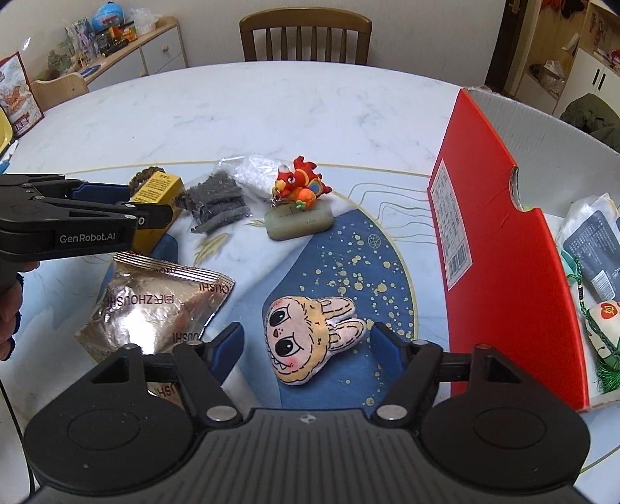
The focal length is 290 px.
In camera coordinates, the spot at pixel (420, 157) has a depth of 0.277 m.
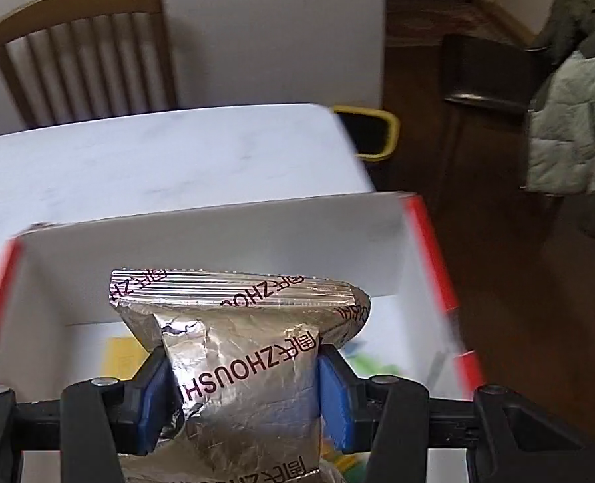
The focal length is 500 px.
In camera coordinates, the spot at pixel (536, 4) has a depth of 2.190 m.
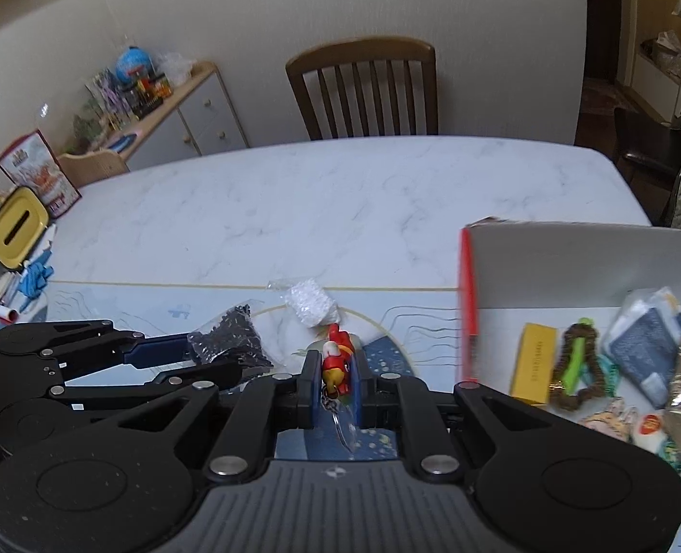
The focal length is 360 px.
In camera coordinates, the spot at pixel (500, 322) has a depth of 0.314 m.
